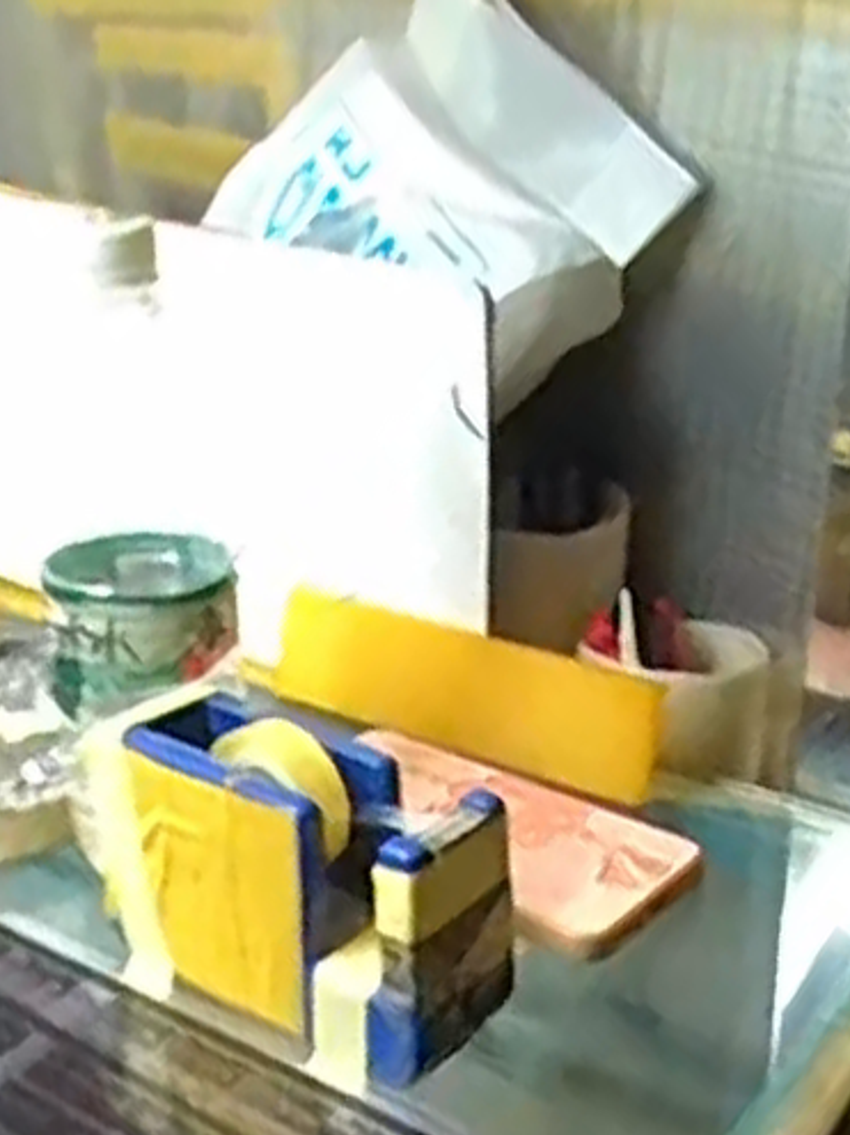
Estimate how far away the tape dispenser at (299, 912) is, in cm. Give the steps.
Opposite edges: (104, 888), (512, 888)
Physical size: about 12.4 cm
Size in the image = 512 - 104 = 408 px
Focal length: about 1500 px
Depth = focal length * physical size / size in the image = 1500 * 12.4 / 408 = 45.6 cm
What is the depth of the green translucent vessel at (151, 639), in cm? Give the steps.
Opposite edges: (53, 624), (238, 624)
Physical size: about 6.5 cm
Size in the image = 238 - 53 = 185 px
Depth = focal length * physical size / size in the image = 1500 * 6.5 / 185 = 52.7 cm
